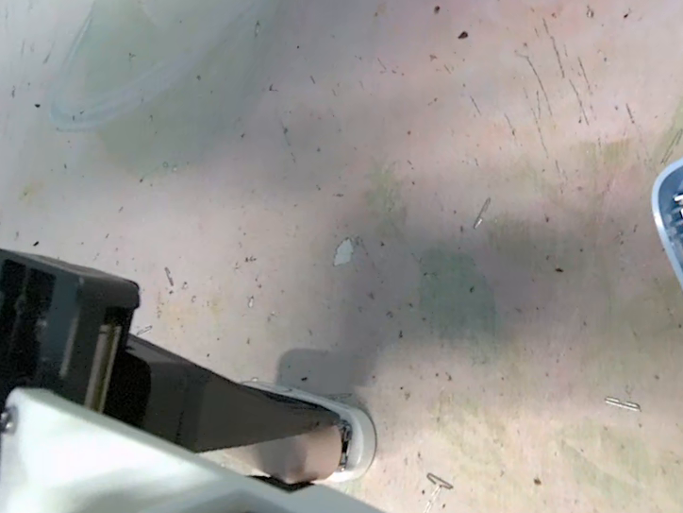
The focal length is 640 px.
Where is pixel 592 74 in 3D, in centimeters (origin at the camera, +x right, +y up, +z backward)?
(9.1, 6.3, -22.2)

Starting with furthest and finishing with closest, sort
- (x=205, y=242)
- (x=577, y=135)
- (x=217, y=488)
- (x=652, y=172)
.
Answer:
(x=205, y=242) > (x=577, y=135) > (x=652, y=172) > (x=217, y=488)

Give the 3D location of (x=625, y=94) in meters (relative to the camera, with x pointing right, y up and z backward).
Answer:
(0.100, 0.054, -0.211)

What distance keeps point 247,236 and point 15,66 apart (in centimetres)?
29.9

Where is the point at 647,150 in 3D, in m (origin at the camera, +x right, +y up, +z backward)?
(0.104, 0.035, -0.201)

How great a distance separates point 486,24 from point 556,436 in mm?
158

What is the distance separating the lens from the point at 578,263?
8.37 inches

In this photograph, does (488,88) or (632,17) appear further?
(488,88)

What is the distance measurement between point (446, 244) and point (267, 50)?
0.519ft

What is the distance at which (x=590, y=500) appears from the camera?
19.5 cm

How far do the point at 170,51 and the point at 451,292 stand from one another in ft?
0.818

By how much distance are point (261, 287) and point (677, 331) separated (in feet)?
0.661

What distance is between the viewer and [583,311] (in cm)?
20.8

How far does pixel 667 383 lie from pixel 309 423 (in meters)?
0.127

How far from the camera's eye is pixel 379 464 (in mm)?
260

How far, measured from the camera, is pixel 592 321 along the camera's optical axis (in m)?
0.205

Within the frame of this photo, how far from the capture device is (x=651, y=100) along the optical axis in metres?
0.203

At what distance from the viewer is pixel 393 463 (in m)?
0.255

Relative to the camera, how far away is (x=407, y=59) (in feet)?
0.948

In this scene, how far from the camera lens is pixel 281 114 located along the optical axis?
34.1cm

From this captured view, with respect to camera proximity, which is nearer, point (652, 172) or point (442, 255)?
point (652, 172)

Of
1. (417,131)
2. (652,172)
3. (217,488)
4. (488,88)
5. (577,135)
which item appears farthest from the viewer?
(417,131)

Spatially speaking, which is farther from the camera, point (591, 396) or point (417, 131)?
point (417, 131)
